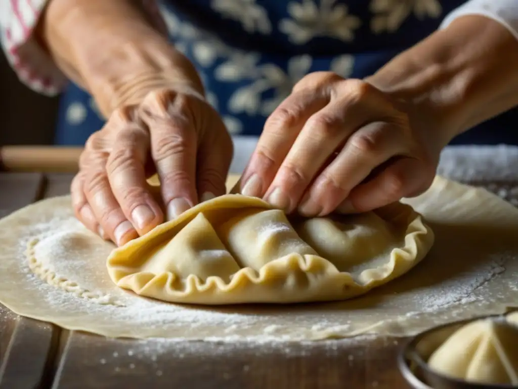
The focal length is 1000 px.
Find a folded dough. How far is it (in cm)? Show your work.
Position in the image: (267, 254)
Edge pixels: (107, 264), (431, 243)
Apparent span = sqrt((431 - 107)^2 + (264 - 243)^2) = 325 px
True span: about 17.5 cm
Depth = focal length * true span / apparent span = 1000 * 17.5 / 325 = 53.8 cm
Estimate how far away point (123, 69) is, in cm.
68.9
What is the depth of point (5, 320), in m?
0.509
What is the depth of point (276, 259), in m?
0.528
